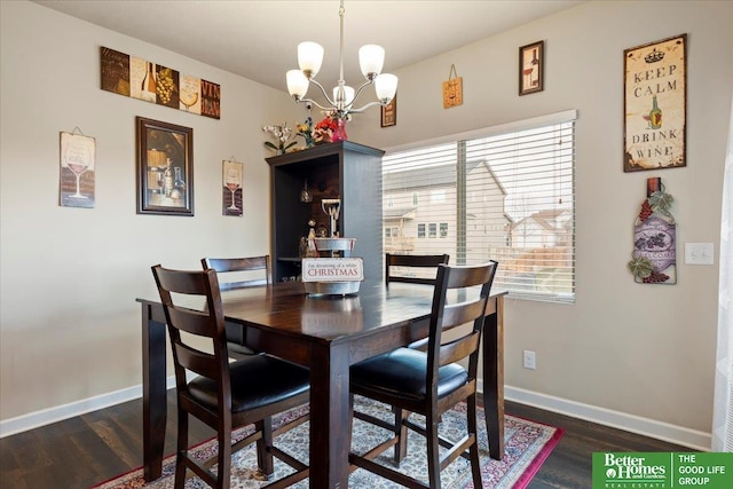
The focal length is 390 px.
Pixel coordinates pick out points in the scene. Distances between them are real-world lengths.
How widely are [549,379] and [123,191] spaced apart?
10.3 ft

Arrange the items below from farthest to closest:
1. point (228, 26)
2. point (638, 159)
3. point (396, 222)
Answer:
point (396, 222)
point (228, 26)
point (638, 159)

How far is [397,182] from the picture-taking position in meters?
3.33

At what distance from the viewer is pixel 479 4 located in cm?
238

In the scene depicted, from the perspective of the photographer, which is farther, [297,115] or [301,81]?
[297,115]

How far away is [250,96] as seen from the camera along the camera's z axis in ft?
11.6

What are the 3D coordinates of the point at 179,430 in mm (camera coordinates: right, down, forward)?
(-729, 723, 1537)

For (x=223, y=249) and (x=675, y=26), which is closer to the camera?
(x=675, y=26)

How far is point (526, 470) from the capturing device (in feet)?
6.17

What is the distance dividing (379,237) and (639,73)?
2.04m

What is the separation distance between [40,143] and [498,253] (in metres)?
3.01

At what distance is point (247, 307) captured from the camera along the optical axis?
1.55 meters

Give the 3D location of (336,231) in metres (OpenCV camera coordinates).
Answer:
(-0.26, -0.11, 3.42)

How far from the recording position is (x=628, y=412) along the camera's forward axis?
7.48 feet

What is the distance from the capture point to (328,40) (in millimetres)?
2803

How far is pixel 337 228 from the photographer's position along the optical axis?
347 centimetres

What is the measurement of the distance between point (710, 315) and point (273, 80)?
138 inches

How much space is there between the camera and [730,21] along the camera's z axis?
6.46 ft

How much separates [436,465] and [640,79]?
2.29 metres

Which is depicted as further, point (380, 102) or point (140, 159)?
point (140, 159)

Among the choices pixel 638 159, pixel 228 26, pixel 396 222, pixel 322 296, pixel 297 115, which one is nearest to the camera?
pixel 322 296

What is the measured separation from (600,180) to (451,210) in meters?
1.01

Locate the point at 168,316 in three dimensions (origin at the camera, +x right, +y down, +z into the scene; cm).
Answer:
(-73, 27, 147)
